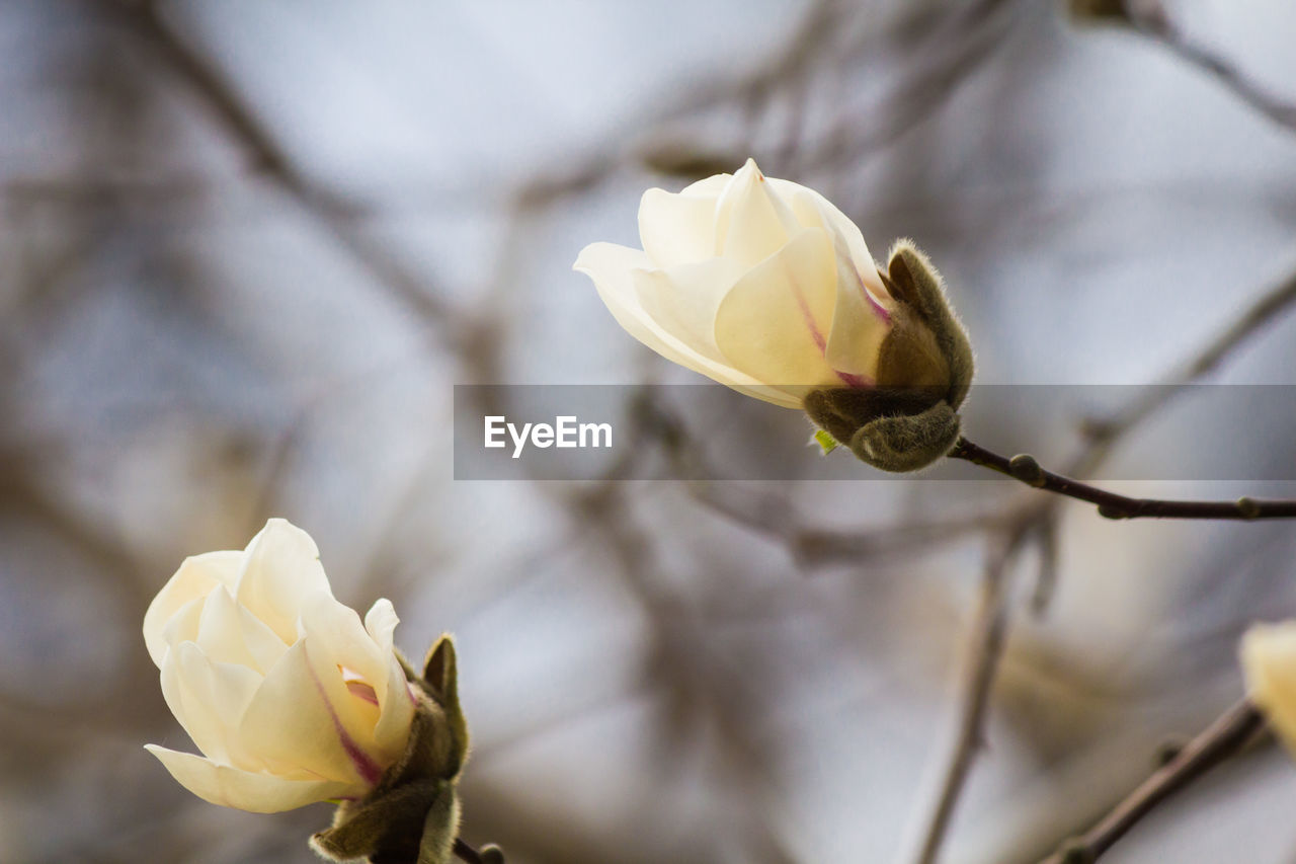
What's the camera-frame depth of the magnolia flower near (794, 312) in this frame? 19.8 cm
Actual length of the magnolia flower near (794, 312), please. 5.6 cm
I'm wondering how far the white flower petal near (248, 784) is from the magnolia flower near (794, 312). 9.7 cm
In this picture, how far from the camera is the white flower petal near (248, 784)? 19.8 cm
